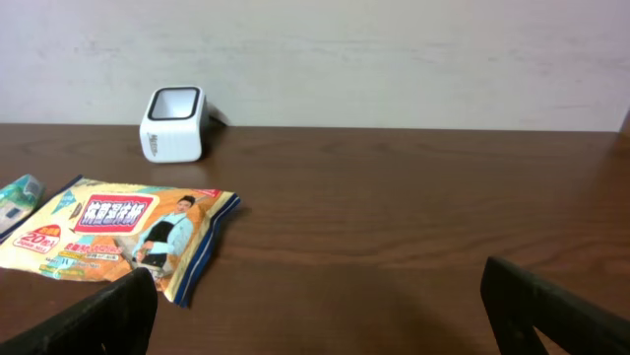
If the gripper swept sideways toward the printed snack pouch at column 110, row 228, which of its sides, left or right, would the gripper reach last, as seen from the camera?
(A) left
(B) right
(A)
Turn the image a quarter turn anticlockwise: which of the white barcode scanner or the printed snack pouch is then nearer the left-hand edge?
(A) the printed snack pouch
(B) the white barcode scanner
(B)
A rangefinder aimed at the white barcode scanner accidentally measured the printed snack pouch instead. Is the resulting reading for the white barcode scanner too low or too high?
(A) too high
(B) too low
(B)
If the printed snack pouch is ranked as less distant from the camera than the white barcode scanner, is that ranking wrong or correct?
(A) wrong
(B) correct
(B)
